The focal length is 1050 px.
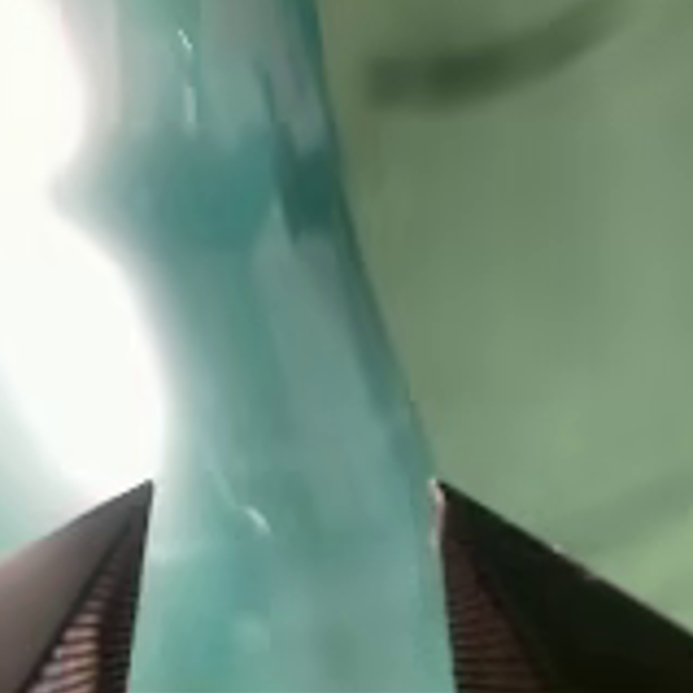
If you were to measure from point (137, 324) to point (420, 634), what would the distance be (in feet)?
0.409

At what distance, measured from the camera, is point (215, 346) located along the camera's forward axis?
26.8cm

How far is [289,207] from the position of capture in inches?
10.24

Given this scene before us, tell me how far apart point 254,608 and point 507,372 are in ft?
0.318

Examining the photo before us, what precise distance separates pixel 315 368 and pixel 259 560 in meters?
0.058

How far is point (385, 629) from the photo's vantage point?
1.000 feet

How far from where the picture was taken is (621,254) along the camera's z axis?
0.274 meters

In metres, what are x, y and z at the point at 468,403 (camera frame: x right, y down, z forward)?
(0.033, 0.015, 0.283)

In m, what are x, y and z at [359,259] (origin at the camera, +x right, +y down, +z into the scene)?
(0.003, -0.022, 0.266)

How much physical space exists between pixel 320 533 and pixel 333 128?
111 millimetres

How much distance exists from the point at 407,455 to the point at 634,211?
0.286ft

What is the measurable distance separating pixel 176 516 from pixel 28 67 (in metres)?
0.121

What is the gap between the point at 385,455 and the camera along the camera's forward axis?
28.5 cm

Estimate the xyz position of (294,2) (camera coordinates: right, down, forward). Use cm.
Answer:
(-1.2, -8.1, 24.6)

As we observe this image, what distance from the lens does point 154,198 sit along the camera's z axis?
255 mm

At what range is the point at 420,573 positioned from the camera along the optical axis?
0.982 ft

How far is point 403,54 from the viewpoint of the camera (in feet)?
0.832

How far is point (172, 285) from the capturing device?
0.858 feet
